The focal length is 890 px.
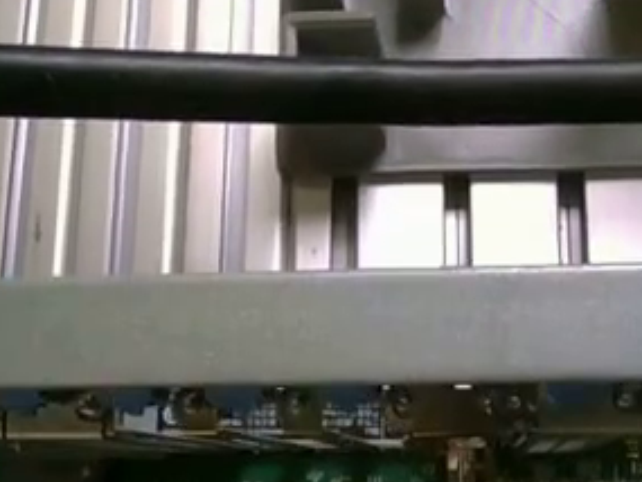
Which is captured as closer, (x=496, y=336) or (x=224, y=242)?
(x=496, y=336)

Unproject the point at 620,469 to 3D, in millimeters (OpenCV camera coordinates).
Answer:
(90, 69, 256)

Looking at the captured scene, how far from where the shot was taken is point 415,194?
12.17 inches

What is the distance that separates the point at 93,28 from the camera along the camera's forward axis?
13.43 inches

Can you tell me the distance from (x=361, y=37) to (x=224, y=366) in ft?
0.605

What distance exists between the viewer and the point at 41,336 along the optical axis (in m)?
0.132

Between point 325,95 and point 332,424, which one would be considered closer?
point 325,95

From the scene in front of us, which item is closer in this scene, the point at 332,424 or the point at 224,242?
the point at 332,424

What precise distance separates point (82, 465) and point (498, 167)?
0.166 m

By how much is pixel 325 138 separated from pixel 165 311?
181 mm

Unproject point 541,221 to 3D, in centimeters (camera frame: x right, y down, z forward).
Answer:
(7.6, -0.6, 30.0)

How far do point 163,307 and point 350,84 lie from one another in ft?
0.138

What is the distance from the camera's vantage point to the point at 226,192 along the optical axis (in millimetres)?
318

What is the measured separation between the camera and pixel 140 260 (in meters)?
0.315

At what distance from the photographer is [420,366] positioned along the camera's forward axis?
0.122 meters

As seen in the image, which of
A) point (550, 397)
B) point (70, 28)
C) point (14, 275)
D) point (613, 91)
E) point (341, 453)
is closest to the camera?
point (613, 91)

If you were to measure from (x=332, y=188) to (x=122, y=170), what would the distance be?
75 millimetres

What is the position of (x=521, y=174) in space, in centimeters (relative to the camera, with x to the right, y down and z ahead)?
(7.0, -2.3, 30.6)

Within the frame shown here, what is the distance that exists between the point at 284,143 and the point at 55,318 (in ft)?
0.610

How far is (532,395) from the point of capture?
157mm

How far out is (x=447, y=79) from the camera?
11.7cm

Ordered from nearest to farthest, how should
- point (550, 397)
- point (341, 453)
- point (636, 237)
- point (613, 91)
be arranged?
point (613, 91) → point (550, 397) → point (341, 453) → point (636, 237)

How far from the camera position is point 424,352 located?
0.402ft
